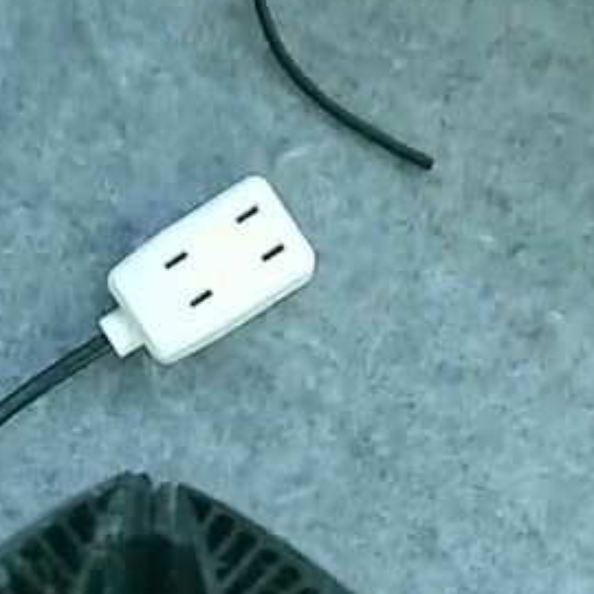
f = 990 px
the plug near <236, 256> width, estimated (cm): 3.2
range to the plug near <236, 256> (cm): 25.5
